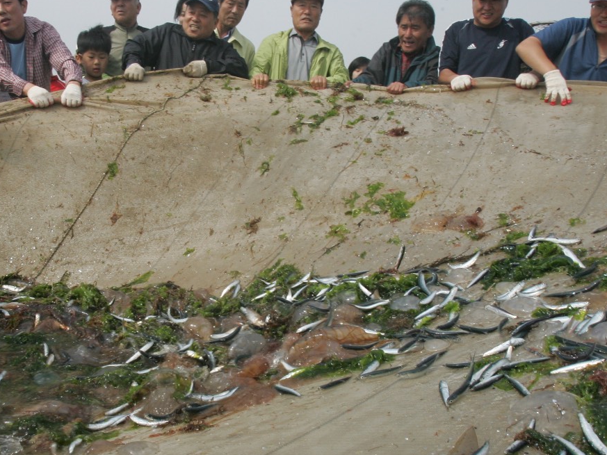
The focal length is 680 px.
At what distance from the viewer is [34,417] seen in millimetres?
3639

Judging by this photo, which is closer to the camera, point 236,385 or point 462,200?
point 236,385

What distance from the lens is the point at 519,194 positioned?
18.9 ft

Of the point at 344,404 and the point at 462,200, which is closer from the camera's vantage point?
the point at 344,404

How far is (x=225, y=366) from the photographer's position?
4280mm

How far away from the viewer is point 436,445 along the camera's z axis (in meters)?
3.04

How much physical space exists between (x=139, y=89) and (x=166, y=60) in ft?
2.11

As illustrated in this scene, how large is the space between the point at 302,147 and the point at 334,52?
1493 millimetres

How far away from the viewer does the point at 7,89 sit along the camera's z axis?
21.8 ft

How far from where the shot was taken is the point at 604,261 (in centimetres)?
469

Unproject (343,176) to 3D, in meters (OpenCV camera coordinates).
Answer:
(0.34, -0.45, 6.25)

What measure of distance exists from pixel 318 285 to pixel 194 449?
2.16 metres

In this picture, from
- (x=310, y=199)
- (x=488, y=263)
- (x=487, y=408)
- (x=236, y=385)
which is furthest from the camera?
(x=310, y=199)

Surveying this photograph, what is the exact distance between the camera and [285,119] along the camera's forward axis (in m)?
6.59

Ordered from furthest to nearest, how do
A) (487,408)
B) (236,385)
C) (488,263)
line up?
(488,263), (236,385), (487,408)

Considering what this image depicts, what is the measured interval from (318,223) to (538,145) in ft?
6.28

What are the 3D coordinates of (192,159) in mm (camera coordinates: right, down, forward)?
(-1063, -647, 6464)

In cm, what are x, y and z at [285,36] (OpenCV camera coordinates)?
(-21, -202, 743)

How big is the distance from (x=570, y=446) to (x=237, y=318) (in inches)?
105

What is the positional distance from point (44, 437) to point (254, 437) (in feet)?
3.83

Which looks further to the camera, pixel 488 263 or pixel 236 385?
pixel 488 263

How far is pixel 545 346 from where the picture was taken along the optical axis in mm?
3699

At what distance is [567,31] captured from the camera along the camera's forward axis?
21.8 ft
